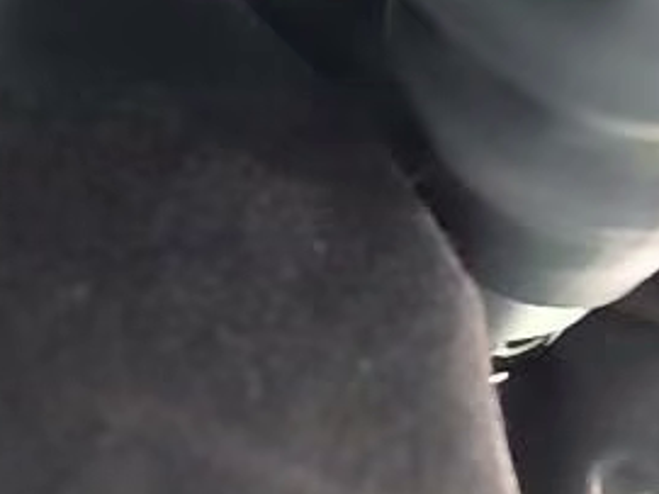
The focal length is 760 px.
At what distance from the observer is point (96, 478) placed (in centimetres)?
6.2

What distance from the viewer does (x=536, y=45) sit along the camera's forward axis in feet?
0.227

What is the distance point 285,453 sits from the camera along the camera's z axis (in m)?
0.070

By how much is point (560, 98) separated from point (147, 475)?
5.1cm

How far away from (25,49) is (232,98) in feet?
0.064

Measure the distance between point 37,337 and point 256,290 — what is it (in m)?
0.020

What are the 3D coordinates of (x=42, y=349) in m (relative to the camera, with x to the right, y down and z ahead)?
(-0.023, 0.008, 0.063)

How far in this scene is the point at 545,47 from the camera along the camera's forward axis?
2.72 inches

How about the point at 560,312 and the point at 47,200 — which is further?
the point at 560,312

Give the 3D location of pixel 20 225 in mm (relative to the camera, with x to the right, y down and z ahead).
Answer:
(-26, -2, 65)

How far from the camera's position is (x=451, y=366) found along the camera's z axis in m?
0.080

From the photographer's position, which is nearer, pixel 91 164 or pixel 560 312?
pixel 91 164

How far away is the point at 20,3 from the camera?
69 millimetres

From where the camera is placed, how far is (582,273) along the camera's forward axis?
87 mm

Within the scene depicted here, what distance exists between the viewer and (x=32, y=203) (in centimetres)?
6.5

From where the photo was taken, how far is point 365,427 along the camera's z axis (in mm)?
74

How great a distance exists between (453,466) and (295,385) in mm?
19

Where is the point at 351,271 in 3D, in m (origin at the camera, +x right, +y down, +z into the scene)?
(0.002, 0.002, 0.078)
